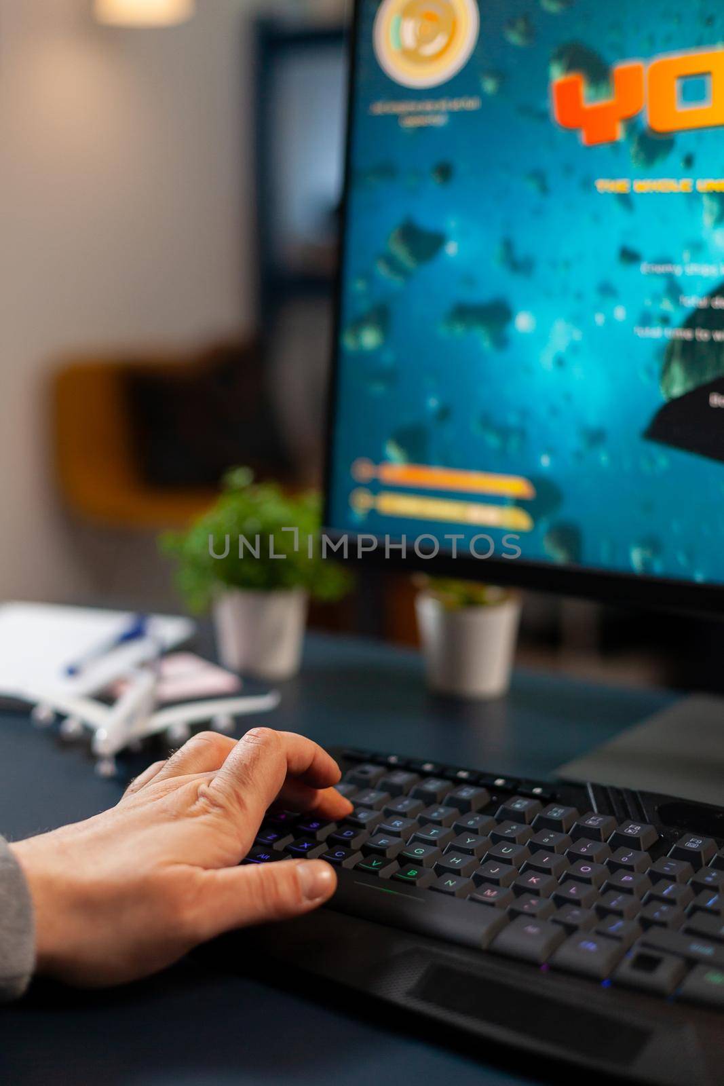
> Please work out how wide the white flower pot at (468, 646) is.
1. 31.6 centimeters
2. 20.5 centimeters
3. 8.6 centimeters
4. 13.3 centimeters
3
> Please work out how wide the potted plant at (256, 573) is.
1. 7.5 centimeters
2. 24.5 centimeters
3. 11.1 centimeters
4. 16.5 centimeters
4
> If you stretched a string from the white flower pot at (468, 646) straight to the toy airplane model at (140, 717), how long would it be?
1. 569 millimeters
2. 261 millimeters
2
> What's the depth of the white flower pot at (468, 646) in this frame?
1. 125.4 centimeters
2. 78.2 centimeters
1
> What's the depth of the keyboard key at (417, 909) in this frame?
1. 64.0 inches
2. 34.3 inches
2
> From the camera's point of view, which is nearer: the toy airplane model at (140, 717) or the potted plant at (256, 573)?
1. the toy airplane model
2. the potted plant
1
